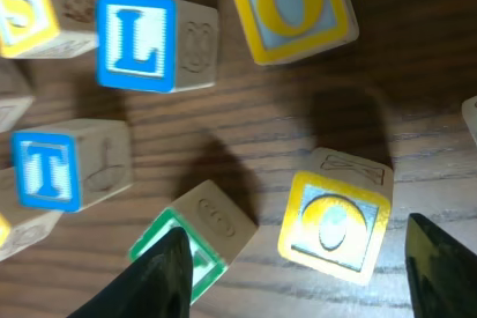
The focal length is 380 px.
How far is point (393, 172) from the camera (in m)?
0.133
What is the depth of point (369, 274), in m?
0.111
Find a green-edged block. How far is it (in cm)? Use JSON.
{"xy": [210, 267], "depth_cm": 12.7}
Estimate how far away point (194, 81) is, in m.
0.132
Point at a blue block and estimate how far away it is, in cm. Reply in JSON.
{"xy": [135, 19], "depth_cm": 12.0}
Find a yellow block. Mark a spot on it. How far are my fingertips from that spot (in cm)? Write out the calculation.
Where the fingertips would meet: at (286, 255), depth ~ 9.5 cm
Yellow block: at (338, 212), depth ~ 11.1 cm
Ahead = object depth - fingertip depth = 11.1 - 9.5 = 1.6 cm
Right of the fingertips ~ 1.5 cm
Down from the fingertips ~ -0.7 cm
Total distance = sqrt(ahead**2 + right**2 + down**2) = sqrt(1.6**2 + 1.5**2 + (-0.7)**2) = 2.3 cm
